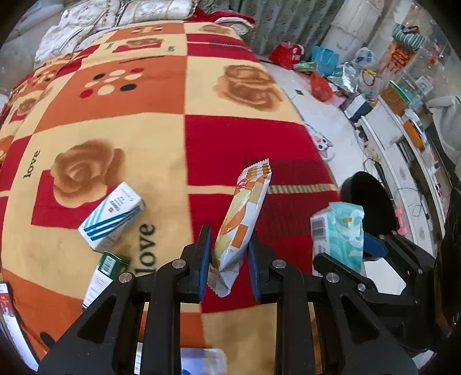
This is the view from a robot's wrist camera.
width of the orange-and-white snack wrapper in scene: 2.0 centimetres
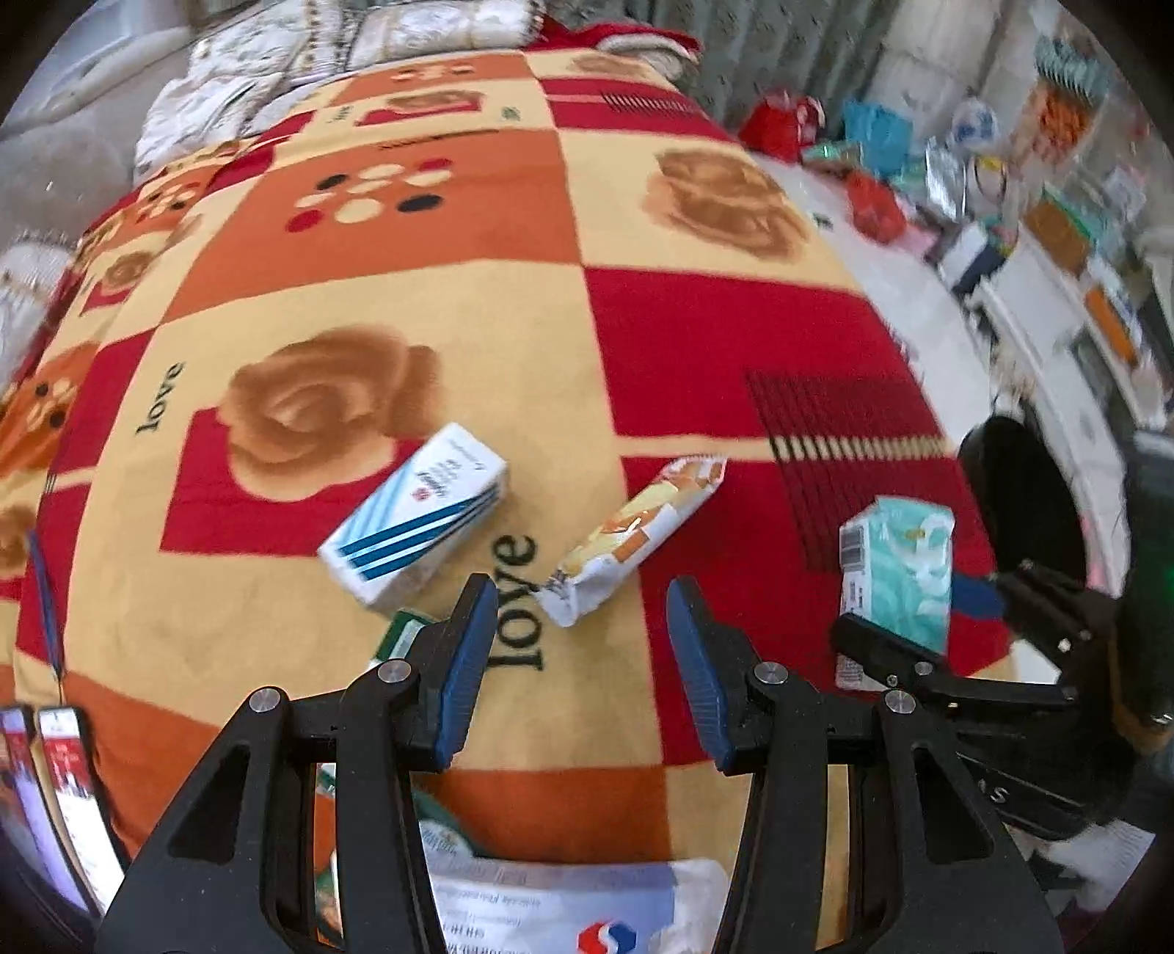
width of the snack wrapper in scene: 1.9 centimetres
